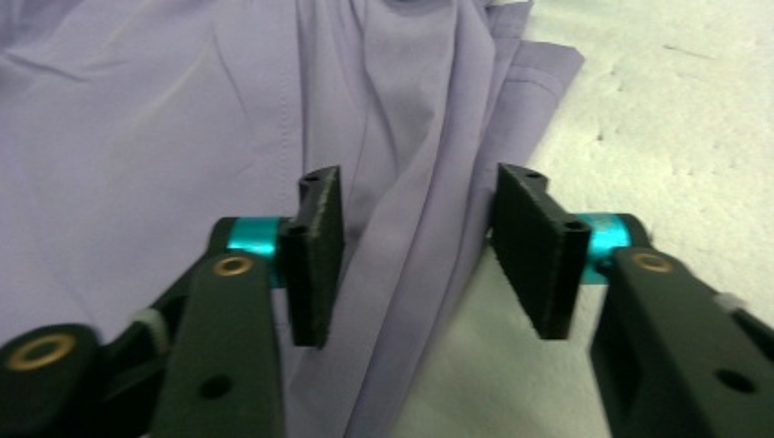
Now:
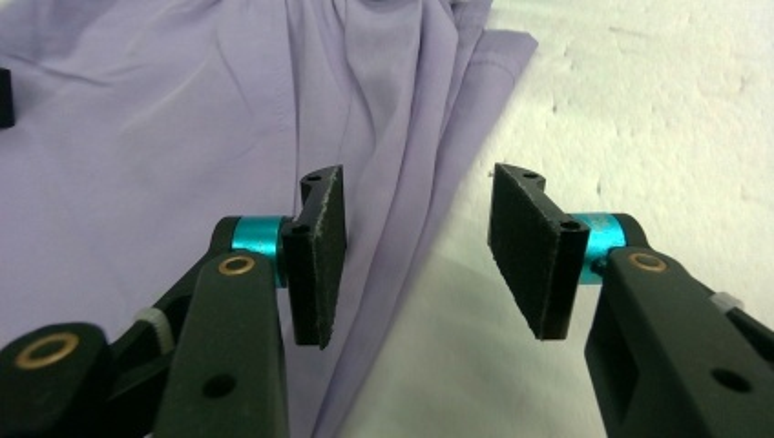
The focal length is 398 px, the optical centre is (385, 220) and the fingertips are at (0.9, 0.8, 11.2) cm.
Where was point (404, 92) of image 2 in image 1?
[434, 113]
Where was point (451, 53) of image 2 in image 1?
[488, 69]
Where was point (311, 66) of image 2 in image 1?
[322, 75]
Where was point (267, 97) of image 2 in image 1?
[270, 106]
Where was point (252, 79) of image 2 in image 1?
[254, 85]
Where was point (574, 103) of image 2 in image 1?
[623, 132]
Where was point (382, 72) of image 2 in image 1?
[408, 88]
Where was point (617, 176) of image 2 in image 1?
[674, 223]
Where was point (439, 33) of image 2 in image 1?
[473, 44]
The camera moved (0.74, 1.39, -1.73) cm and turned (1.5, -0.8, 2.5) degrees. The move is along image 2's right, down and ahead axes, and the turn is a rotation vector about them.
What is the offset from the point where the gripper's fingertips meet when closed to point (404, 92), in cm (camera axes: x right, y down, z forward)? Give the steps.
Match in image 1: (434, 113)
Lens distortion: small
Without the rotation = (434, 113) rotated by (-1.5, 0.8, -2.5) degrees = (435, 122)
Disparity in x = 435 − 404 = 31 px
Pixels from centre = 435 − 385 = 50 px
Depth = (focal length × move right − pixels from centre × move ahead) / disparity = (398 × 0.74 − 50 × (-1.73)) / 31 = (294.52 − (-86.5)) / 31 = 381.02 / 31 = 12.3 cm
Right of the camera = (x − centre x) × depth / focal length = (404 − 385) × 12.3 / 398 = 0.6 cm
Down from the camera = (y − centre y) × depth / focal length = (92 − 220) × 12.3 / 398 = -4.0 cm
Offset = (right, down, depth) − fingertips = (0.6, -4.0, 12.3) − (0.9, 0.8, 11.2) = (-0.3, -4.8, 1.1) cm
Would the fingertips close on that exact spot? no
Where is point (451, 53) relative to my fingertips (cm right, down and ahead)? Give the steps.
Match in image 1: (488, 69)
Lens distortion: small
Without the rotation = (488, 69) rotated by (-1.5, 0.8, -2.5) degrees = (486, 76)
Disparity in x = 486 − 451 = 35 px
Pixels from centre = 486 − 385 = 101 px
Depth = (focal length × move right − pixels from centre × move ahead) / disparity = (398 × 0.74 − 101 × (-1.73)) / 35 = (294.52 − (-174.73)) / 35 = 469.25 / 35 = 13.4 cm
Right of the camera = (x − centre x) × depth / focal length = (451 − 385) × 13.4 / 398 = 2.2 cm
Down from the camera = (y − centre y) × depth / focal length = (53 − 220) × 13.4 / 398 = -5.6 cm
Offset = (right, down, depth) − fingertips = (2.2, -5.6, 13.4) − (0.9, 0.8, 11.2) = (1.3, -6.4, 2.2) cm
Would the fingertips close on that exact spot? no
